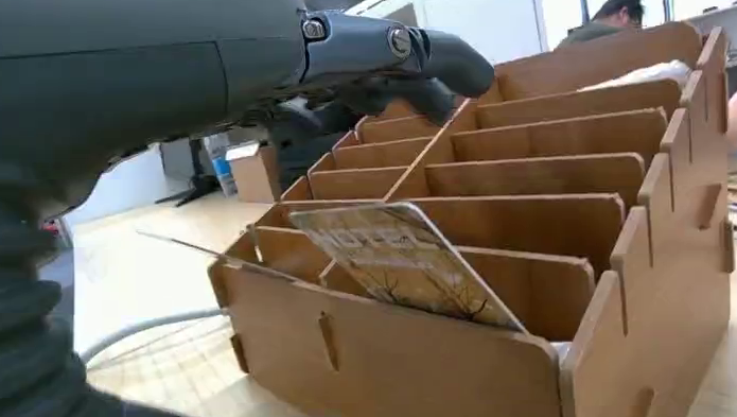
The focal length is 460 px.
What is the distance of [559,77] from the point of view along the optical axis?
0.224 metres

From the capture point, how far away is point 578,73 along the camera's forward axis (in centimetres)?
21.7

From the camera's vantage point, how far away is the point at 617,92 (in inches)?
7.11

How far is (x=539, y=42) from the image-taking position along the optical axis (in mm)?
556

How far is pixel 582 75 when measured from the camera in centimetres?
21.6

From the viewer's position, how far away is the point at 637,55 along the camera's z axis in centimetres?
19.7
